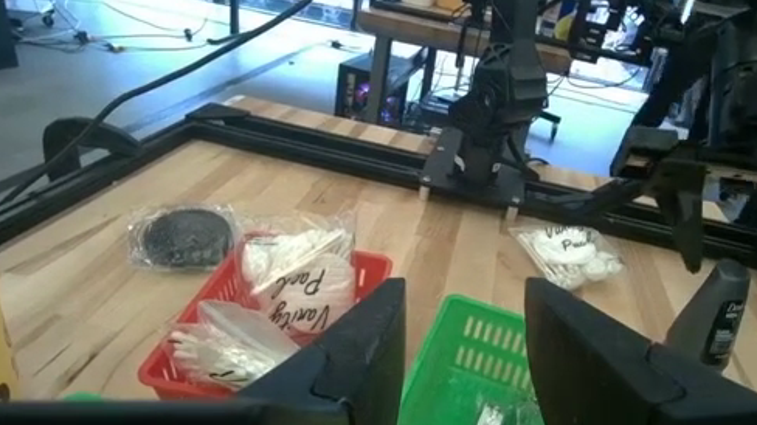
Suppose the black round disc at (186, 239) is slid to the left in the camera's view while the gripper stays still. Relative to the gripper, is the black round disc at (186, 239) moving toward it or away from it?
away from it

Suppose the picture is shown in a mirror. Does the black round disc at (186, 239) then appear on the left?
no

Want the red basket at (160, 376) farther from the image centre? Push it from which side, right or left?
right

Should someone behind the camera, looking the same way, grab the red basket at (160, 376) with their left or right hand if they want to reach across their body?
right

